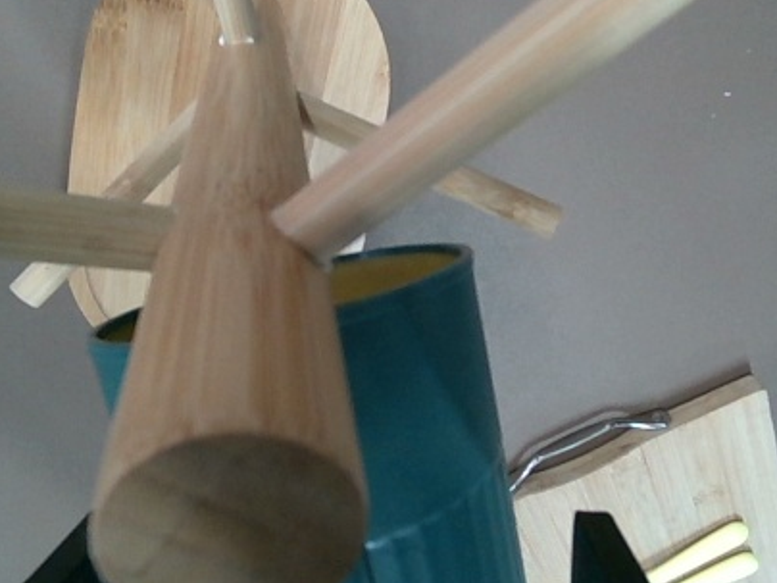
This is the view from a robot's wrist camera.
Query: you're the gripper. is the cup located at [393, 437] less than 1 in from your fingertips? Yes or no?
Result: no
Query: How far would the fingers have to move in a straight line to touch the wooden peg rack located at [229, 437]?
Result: Distance is 11.4 cm.
